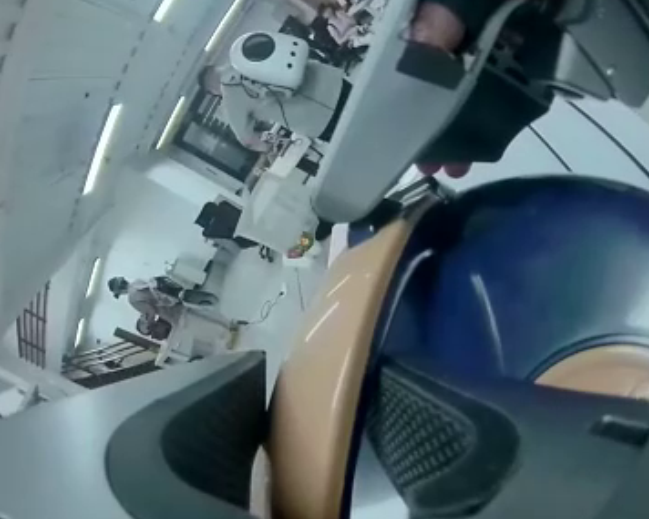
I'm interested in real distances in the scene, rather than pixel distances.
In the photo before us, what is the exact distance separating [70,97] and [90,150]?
3.788 ft

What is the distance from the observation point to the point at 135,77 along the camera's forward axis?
2.770m

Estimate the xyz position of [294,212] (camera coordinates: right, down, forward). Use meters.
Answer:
(-0.176, -0.277, 1.582)

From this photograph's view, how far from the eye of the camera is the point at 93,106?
2279mm

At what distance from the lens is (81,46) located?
1.455 m

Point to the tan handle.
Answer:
(325,368)

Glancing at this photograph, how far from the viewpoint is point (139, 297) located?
2539mm

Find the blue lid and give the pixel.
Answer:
(589, 277)

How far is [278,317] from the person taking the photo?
2680 mm

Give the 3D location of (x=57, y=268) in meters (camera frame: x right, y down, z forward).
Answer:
(-3.781, 0.256, 2.973)

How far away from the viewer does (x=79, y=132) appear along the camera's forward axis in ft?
7.478

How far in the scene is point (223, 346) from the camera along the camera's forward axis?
337.4 centimetres

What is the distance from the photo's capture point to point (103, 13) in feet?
4.621

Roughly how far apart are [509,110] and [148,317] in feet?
11.504
